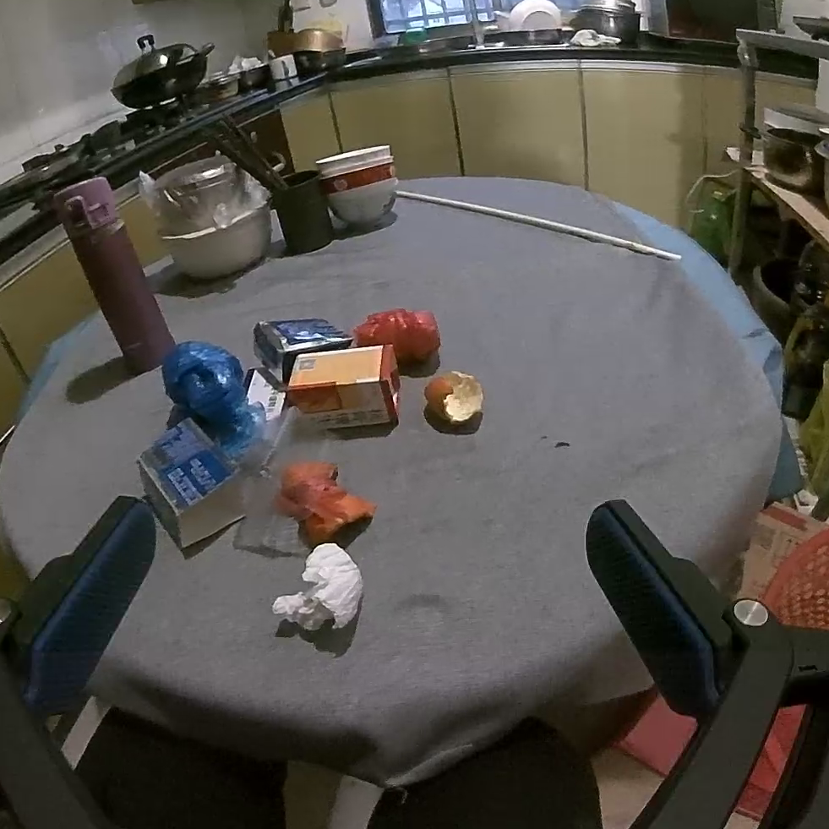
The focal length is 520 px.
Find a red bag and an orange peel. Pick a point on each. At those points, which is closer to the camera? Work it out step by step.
Red bag: pixel (397, 331), depth ≈ 45.0 cm
Orange peel: pixel (455, 398), depth ≈ 38.9 cm
Comparison: 38.9 < 45.0
Closer: orange peel
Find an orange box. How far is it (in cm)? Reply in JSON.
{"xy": [346, 398], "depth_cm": 40.2}
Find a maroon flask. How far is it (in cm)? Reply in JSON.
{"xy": [114, 277], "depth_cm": 49.6}
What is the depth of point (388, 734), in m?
0.22
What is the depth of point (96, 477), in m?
0.42
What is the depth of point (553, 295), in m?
0.52
